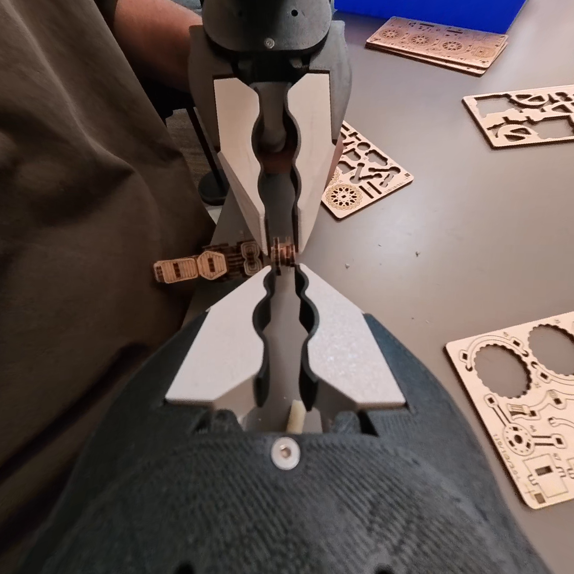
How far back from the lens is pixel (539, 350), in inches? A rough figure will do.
About 6 inches.

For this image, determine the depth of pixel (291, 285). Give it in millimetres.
About 197 millimetres.

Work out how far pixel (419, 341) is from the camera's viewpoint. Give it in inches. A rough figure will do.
About 7 inches.

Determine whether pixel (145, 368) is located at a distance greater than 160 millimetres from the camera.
Nope.

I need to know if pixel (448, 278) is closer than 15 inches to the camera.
Yep.

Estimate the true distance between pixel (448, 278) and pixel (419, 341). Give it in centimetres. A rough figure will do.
About 6 centimetres.

